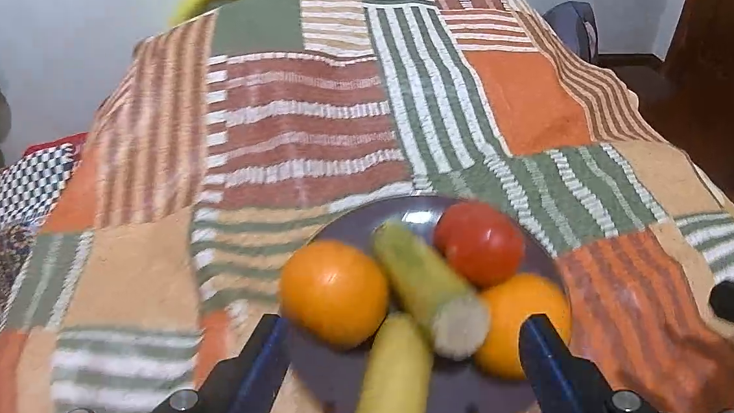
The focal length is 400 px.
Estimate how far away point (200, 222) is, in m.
0.30
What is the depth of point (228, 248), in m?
0.29
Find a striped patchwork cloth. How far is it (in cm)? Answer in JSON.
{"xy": [288, 107], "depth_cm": 37.1}
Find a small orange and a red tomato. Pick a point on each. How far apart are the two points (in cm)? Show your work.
Small orange: at (332, 286), depth ≈ 21.2 cm
Red tomato: at (479, 242), depth ≈ 21.7 cm
Gap across the image ≈ 8.4 cm
Depth gap = 21.7 - 21.2 = 0.5 cm
Total distance = sqrt(gap across the image^2 + depth gap^2) = sqrt(8.4^2 + 0.5^2) = 8.4 cm
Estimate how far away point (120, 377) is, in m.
0.21
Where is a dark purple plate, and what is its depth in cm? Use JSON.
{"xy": [469, 403], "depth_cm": 21.7}
